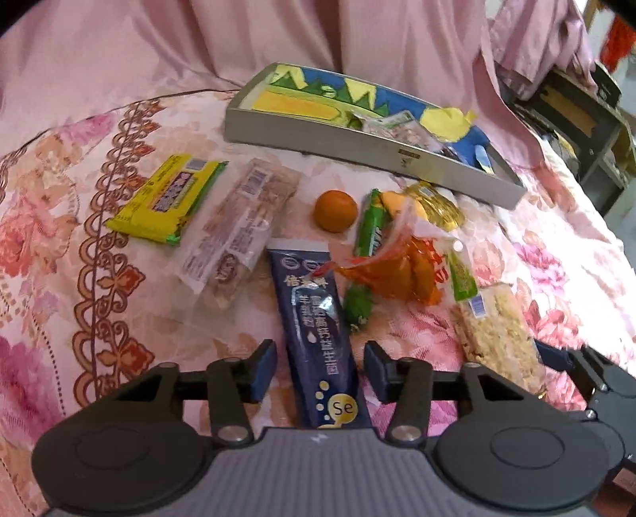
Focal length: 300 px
**I want to know how far the spot at pixel x=416, y=504 is from the camera. Tell me briefly.**
About 3.8 centimeters from the camera.

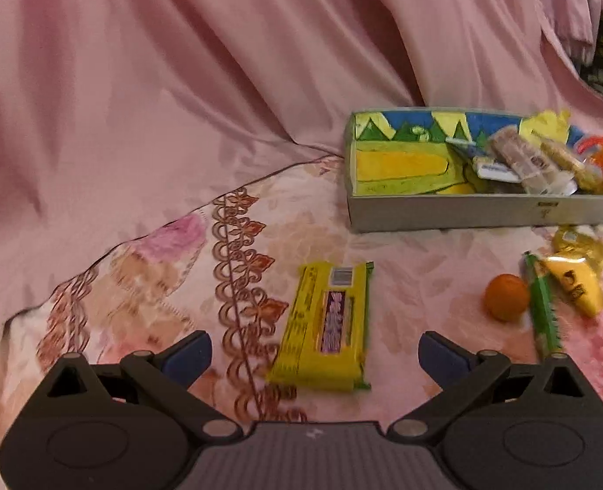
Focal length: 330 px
**I want to know how far the spot at pixel x=170, y=222 is from the camera. Tell me briefly.**
About 31.8 centimeters from the camera.

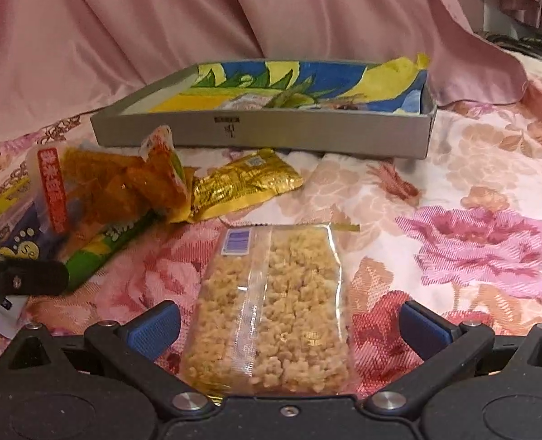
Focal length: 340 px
**I want to know how far the spot at pixel x=326, y=159 is from the camera. Tell me briefly.**
About 26.4 centimeters from the camera.

